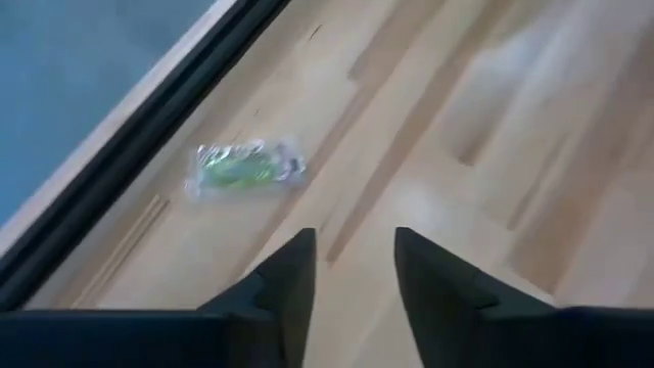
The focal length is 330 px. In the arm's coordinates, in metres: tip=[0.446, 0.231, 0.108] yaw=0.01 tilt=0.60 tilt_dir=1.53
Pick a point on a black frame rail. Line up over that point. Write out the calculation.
Black frame rail: at (122, 163)
Going straight down, the gripper lands at: (339, 258)
Error right in the image ~ -0.140 m
Error up in the image ~ 0.058 m
Image right, in the arm's axes = (cos(yaw), sin(yaw)) = (cos(0.01), sin(0.01)) = (1.000, 0.010)
Image up, in the arm's axes = (-sin(yaw), cos(yaw)) = (-0.010, 1.000)
Move = error right * image right + error up * image up = -0.140 * (1.000, 0.010) + 0.058 * (-0.010, 1.000) = (-0.141, 0.057) m
New position = tip + move = (0.446, 0.231) + (-0.141, 0.057) = (0.305, 0.288) m
Length of the move = sqrt((-0.141)**2 + 0.057**2) = 0.152 m
Lined up before the move (within 0.02 m)? 0.152 >= 0.02, so no
